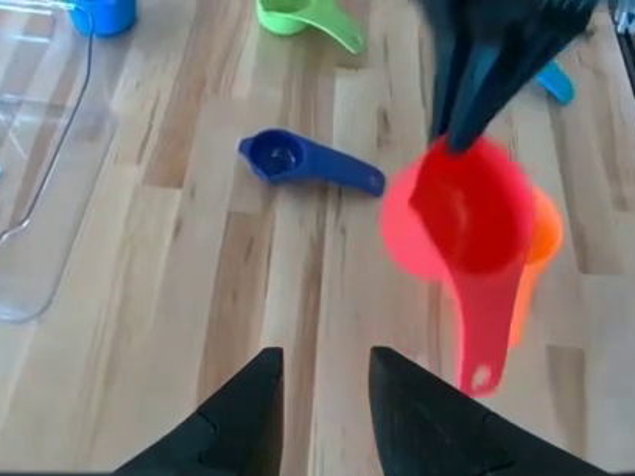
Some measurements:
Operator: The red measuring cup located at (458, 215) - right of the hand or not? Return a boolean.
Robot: true
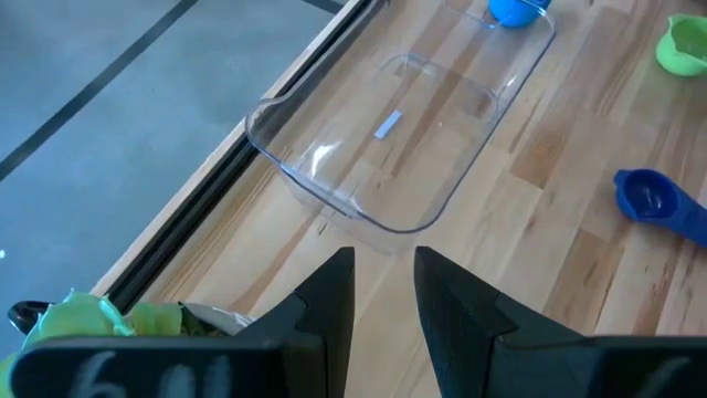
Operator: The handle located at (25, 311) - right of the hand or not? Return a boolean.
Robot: false
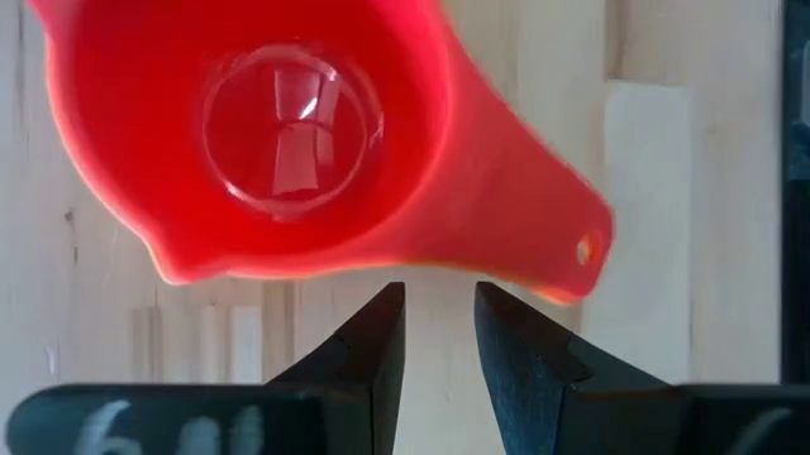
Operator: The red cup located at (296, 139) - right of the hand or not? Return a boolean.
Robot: false
